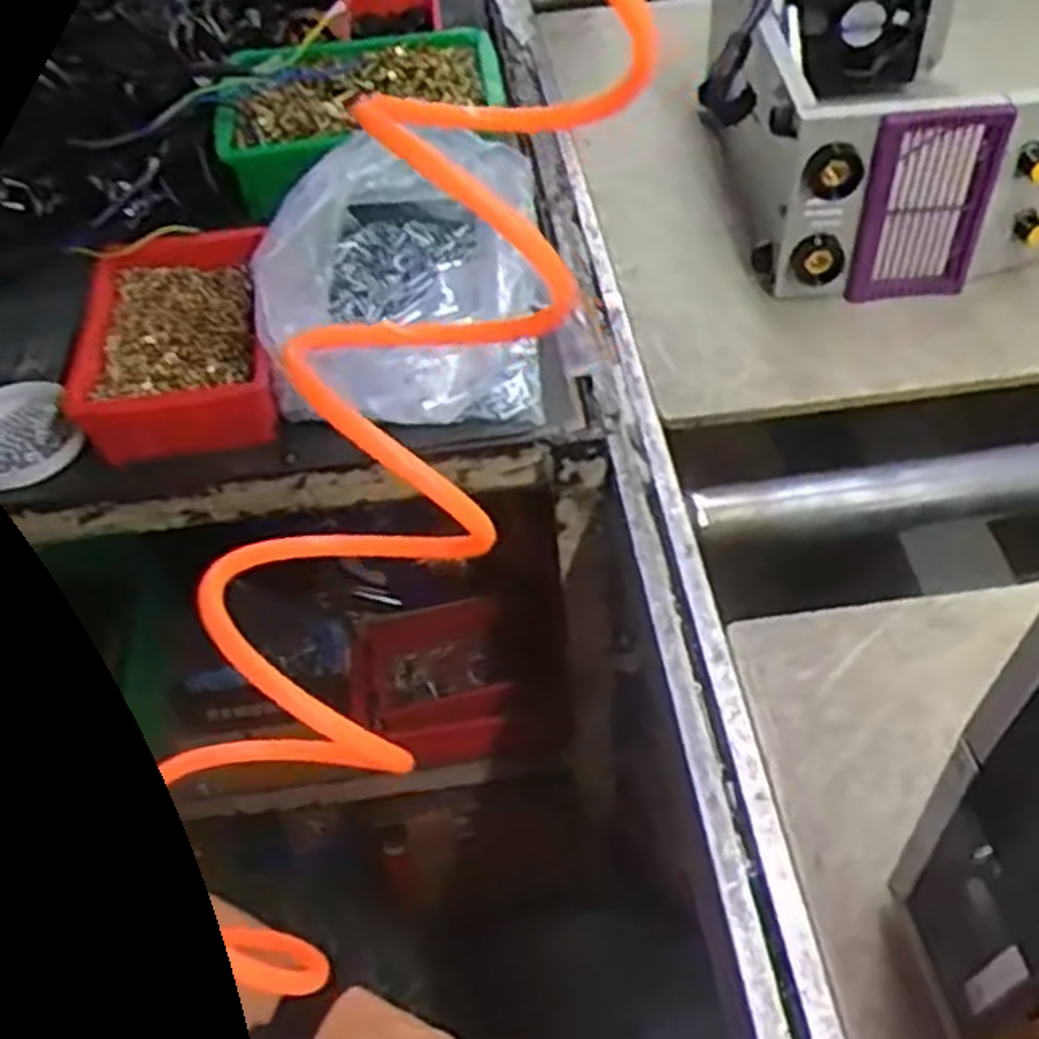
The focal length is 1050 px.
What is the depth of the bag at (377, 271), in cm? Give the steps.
Edge pixels: (253, 294), (546, 294)
Physical span ≈ 21.3 cm
Span in the image = 546 - 253 = 293 px
Depth = focal length × physical span / span in the image = 1050 × 21.3 / 293 = 76.3 cm
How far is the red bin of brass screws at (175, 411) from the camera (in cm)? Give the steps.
Edge pixels: (172, 234), (172, 457)
Physical span ≈ 16.0 cm
Span in the image = 457 - 234 = 223 px
Depth = focal length × physical span / span in the image = 1050 × 16.0 / 223 = 75.3 cm
